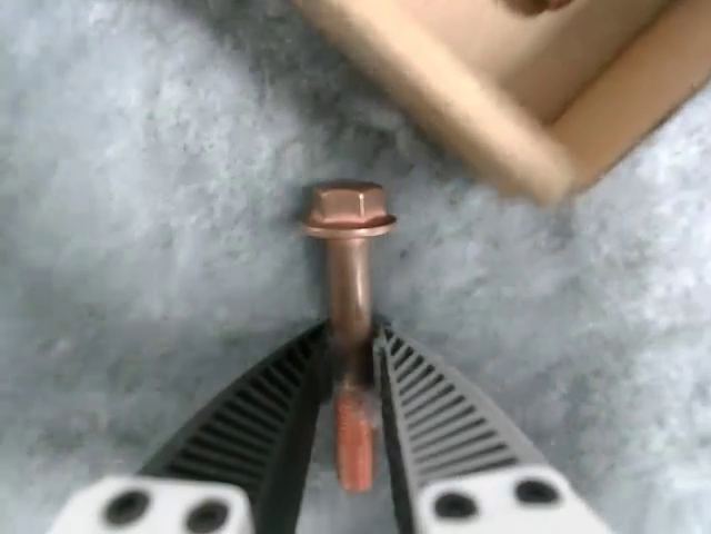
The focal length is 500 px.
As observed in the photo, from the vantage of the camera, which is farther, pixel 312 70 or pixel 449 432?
pixel 312 70

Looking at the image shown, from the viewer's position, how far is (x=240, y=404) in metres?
0.099

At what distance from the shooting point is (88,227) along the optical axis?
11.9 cm

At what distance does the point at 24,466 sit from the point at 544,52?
165mm

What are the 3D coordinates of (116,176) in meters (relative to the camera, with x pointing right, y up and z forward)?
(-0.055, 0.021, 0.116)

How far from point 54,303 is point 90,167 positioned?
3.5cm

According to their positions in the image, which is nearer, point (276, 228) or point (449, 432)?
point (449, 432)

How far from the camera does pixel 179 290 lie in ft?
0.400

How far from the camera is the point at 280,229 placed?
0.118 m

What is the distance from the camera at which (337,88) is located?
0.111 metres

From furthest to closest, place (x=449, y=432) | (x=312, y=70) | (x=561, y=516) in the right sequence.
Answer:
(x=312, y=70), (x=449, y=432), (x=561, y=516)

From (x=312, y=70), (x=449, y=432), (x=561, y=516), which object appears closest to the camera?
(x=561, y=516)

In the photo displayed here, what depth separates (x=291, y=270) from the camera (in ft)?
0.394

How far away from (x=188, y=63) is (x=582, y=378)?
4.67 inches

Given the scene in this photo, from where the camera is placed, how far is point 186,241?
0.391 ft

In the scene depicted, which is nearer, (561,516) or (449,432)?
(561,516)

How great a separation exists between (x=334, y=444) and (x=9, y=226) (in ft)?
0.311

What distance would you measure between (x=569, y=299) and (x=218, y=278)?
0.084 meters

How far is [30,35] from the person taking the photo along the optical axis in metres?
0.110

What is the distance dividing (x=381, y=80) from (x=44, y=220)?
0.085 m

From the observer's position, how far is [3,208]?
0.390ft

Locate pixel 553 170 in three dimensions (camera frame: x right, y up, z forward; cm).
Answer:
(3.4, 1.7, 8.7)

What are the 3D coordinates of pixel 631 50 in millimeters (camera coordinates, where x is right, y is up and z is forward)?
(57, 45, 104)
